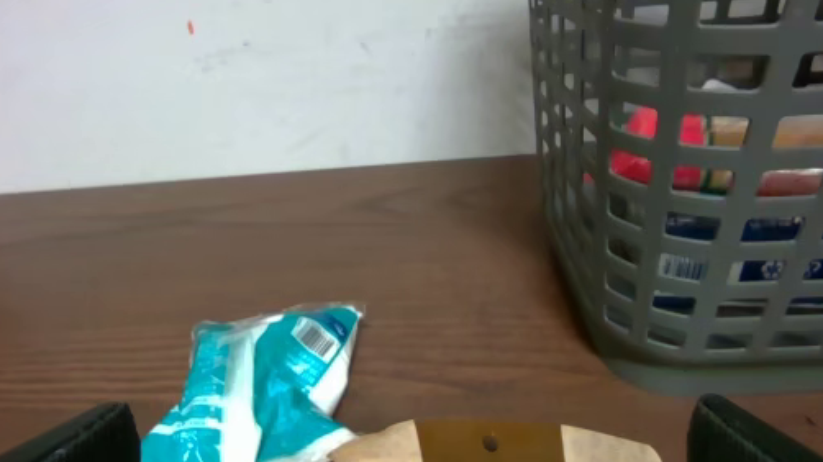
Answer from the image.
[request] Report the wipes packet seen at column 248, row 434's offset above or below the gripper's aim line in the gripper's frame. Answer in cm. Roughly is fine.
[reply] 12 centimeters down
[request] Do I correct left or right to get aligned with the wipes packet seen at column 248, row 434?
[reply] left
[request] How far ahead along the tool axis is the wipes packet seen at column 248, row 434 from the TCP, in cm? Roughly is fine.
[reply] about 12 centimeters
